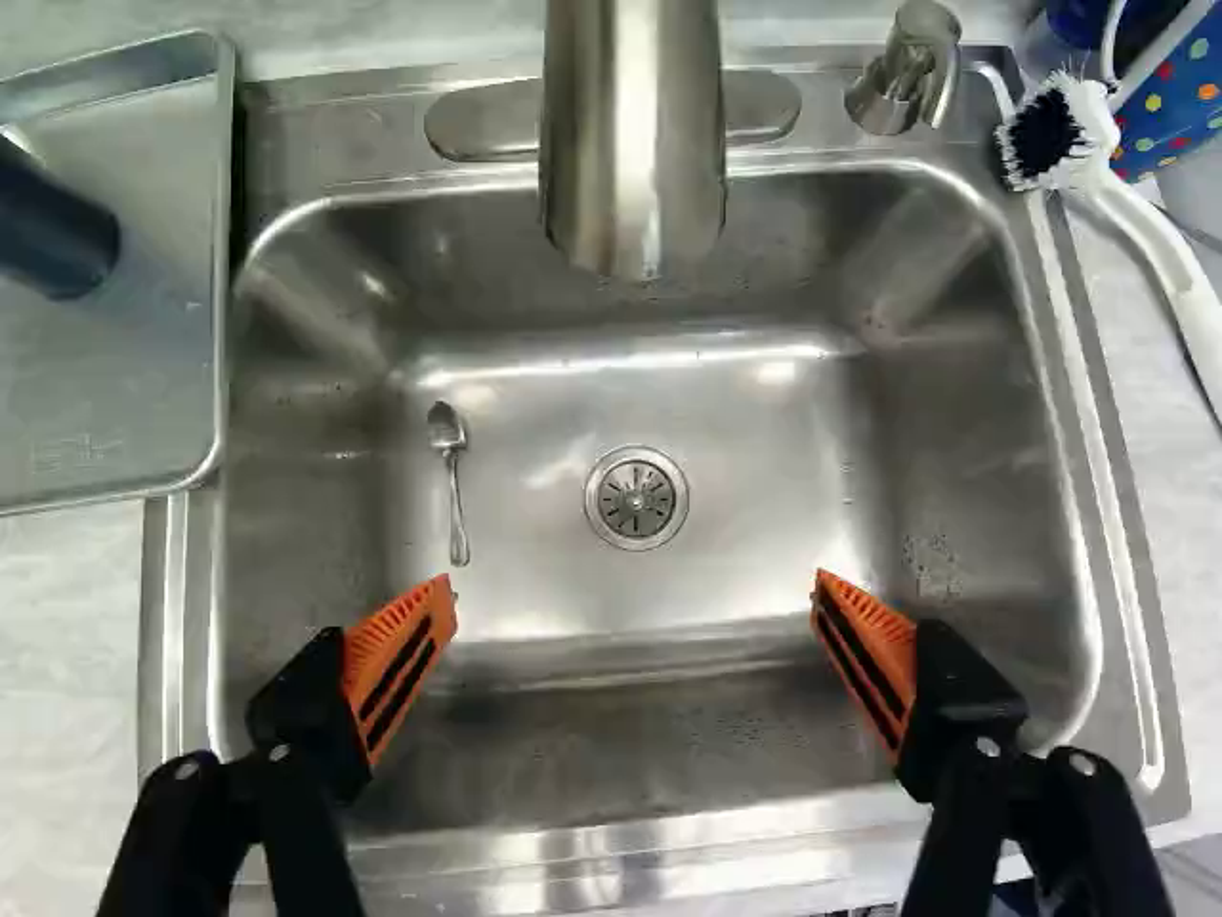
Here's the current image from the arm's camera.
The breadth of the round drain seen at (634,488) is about 11.4 centimetres.
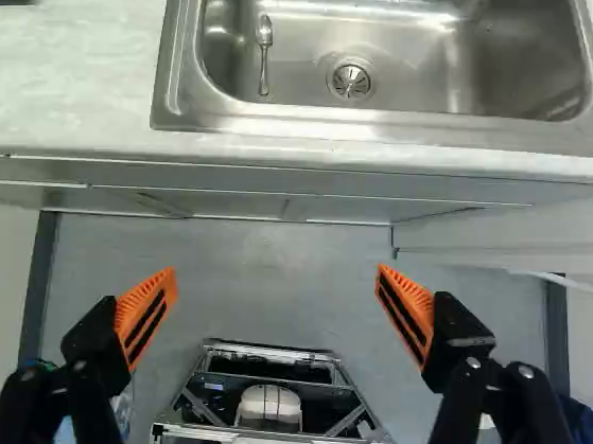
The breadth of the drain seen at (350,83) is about 9.4 centimetres.
